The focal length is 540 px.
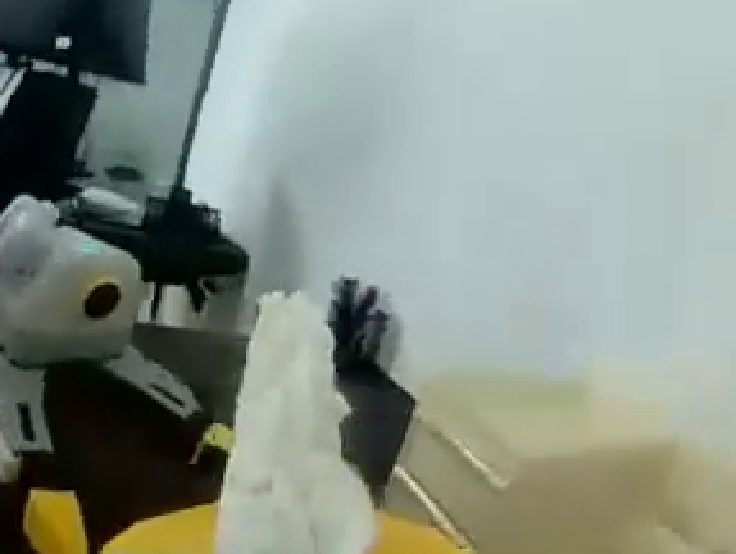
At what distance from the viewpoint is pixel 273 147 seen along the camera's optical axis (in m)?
1.50

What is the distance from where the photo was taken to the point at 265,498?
8.3 cm

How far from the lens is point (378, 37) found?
106.1 cm

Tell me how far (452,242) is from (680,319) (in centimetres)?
38.0

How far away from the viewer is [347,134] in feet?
3.66

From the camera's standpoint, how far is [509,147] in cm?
70.6

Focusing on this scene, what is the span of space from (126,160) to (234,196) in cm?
102.5

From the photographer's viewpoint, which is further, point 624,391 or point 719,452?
point 624,391

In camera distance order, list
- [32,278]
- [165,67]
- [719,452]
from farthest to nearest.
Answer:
[165,67]
[719,452]
[32,278]

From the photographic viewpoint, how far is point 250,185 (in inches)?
63.91

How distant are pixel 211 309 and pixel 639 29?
1.49 m

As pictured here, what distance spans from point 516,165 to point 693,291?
30.7cm

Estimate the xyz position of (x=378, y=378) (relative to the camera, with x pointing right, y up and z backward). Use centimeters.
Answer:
(1.8, -15.7, -83.3)

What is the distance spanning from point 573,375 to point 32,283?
528mm

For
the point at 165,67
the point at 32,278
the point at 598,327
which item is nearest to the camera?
the point at 32,278

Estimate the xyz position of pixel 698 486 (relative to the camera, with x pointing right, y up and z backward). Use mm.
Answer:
(300, -184, -392)

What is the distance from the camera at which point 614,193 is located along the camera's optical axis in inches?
21.66

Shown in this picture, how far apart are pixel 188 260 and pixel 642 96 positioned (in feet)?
3.98

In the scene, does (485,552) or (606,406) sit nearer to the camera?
(485,552)

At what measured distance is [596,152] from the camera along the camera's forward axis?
577 mm

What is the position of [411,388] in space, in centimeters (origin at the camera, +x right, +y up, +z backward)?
(6.8, -16.8, -81.0)

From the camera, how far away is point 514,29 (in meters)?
0.71
